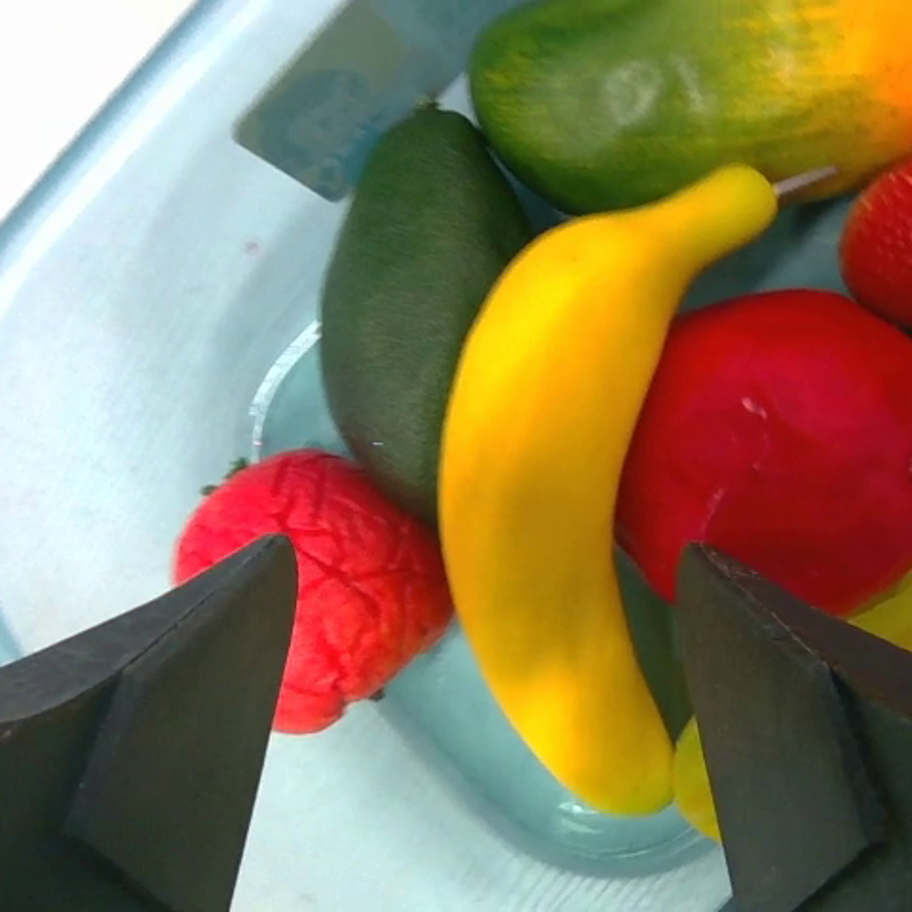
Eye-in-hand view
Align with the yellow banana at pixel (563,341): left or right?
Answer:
Right.
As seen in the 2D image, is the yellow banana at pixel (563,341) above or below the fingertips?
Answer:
Above.
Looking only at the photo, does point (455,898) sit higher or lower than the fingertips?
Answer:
Lower.
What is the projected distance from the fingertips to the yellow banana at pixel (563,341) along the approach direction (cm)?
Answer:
Approx. 3 centimetres.
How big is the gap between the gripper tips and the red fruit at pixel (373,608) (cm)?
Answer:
Approx. 4 centimetres.
